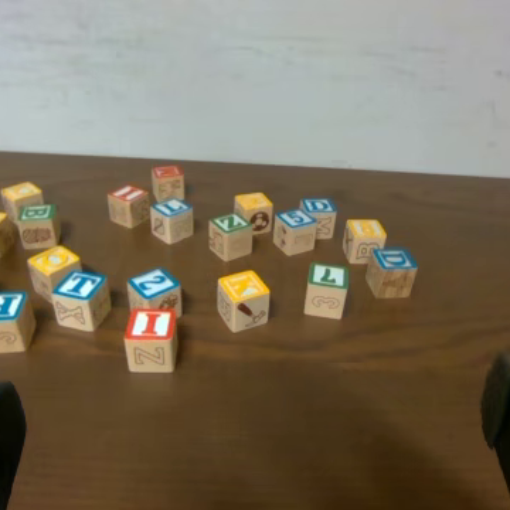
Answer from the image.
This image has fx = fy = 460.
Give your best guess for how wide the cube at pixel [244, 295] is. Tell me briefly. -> The estimated width of the cube at pixel [244, 295] is 3.9 cm.
